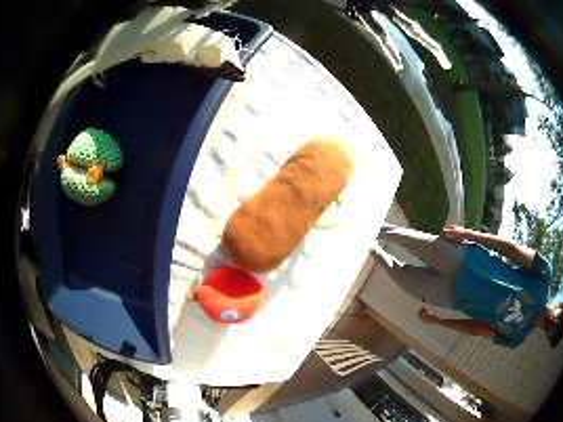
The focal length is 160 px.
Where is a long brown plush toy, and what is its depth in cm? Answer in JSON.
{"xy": [288, 204], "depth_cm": 16.2}
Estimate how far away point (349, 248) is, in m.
0.341
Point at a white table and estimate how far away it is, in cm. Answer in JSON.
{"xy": [320, 294], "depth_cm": 33.3}
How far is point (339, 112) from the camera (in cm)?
23.8
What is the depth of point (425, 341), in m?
1.012
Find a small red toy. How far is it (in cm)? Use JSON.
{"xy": [232, 292], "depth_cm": 17.7}
